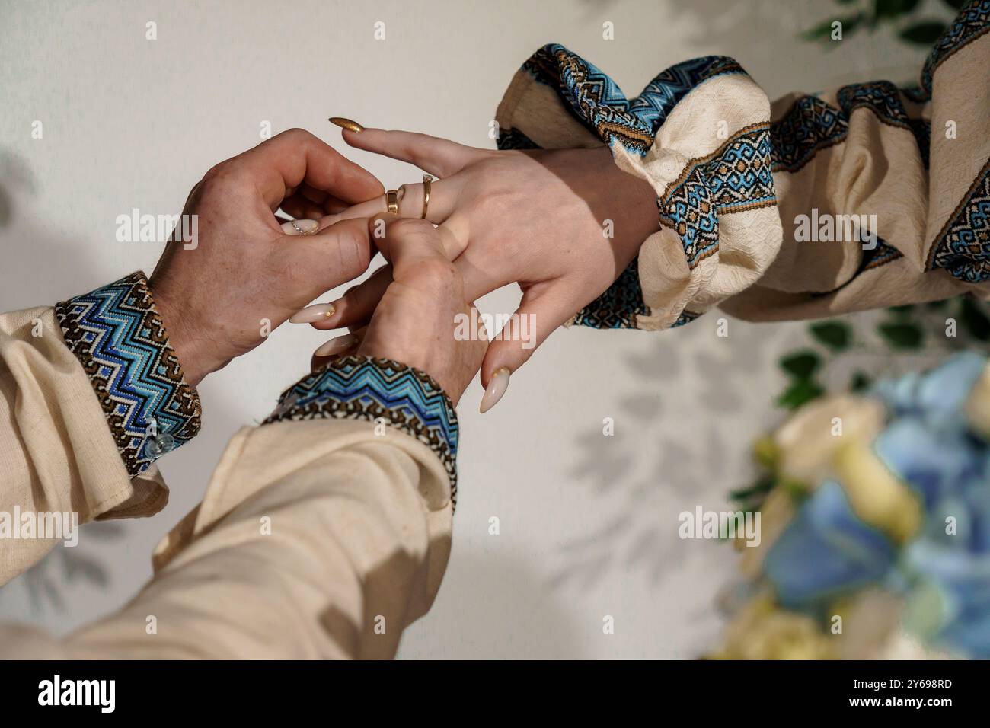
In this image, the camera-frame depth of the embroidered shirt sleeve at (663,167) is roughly 0.53 meters.
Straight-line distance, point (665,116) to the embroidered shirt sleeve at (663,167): 0.05 meters.
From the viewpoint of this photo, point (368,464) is 0.41 meters away.
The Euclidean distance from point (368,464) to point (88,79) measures 0.49 meters.
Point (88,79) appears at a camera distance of 0.78 meters.
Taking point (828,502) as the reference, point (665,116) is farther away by 0.24 meters.
